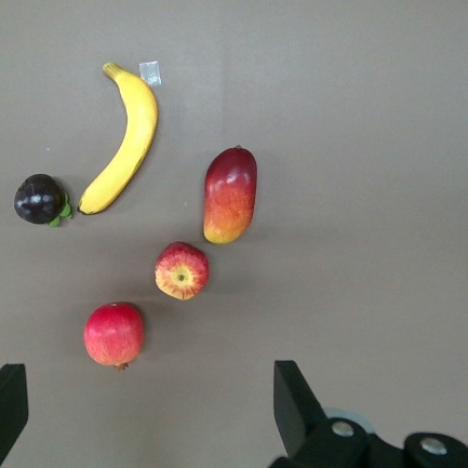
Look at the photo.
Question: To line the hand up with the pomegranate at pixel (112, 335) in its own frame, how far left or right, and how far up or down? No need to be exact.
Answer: left 7 cm; down 12 cm

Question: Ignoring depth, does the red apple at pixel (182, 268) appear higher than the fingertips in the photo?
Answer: yes

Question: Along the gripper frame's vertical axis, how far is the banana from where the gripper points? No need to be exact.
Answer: up 7 cm

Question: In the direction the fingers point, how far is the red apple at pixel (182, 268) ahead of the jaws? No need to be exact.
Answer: about 34 cm

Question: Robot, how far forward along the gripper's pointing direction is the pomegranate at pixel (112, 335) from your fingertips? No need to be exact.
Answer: about 35 cm

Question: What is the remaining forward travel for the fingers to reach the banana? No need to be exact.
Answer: about 36 cm

